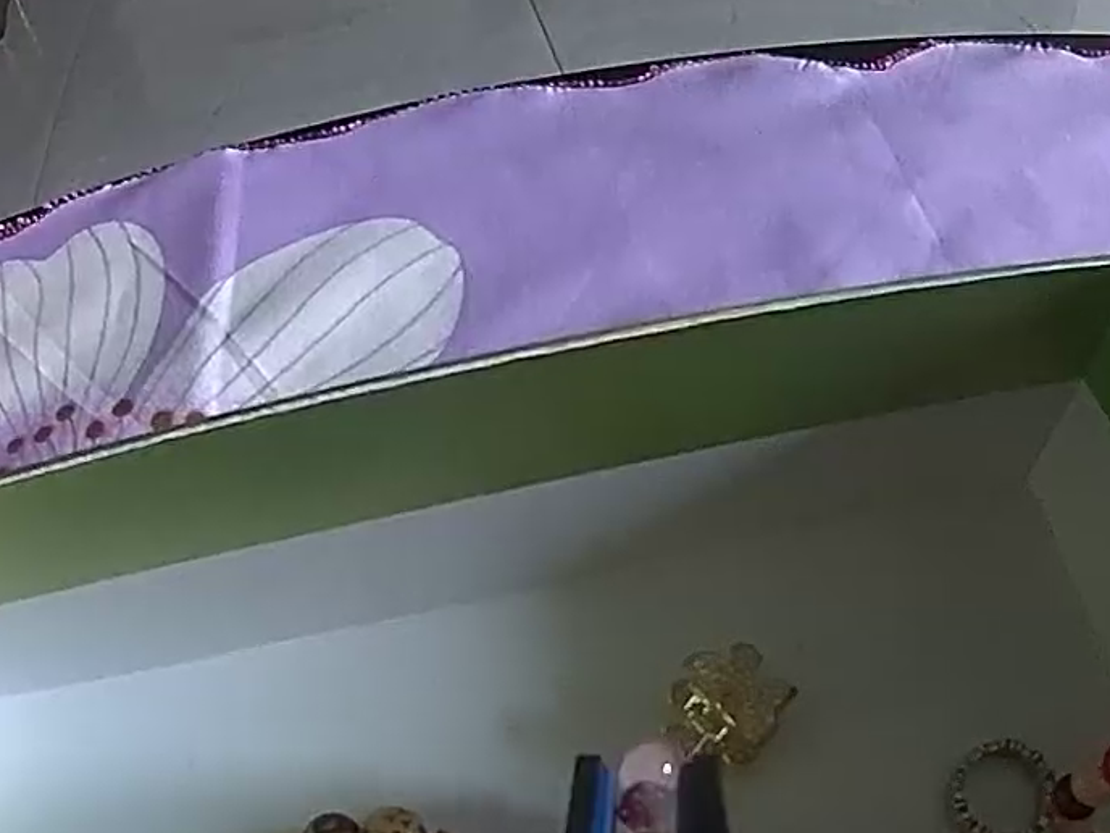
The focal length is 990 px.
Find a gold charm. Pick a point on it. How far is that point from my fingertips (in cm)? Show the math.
Where the fingertips would meet: at (638, 789), depth ~ 13.1 cm
Gold charm: at (731, 701), depth ~ 18.3 cm
Ahead = object depth - fingertip depth = 18.3 - 13.1 = 5.2 cm
Right of the fingertips ~ 1.7 cm
Down from the fingertips ~ -0.3 cm
Total distance = sqrt(ahead**2 + right**2 + down**2) = sqrt(5.2**2 + 1.7**2 + (-0.3)**2) = 5.5 cm
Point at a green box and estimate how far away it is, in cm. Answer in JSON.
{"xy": [476, 412], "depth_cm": 14.9}
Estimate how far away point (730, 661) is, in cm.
18.5
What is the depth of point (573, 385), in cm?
15.1
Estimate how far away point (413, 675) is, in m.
0.192
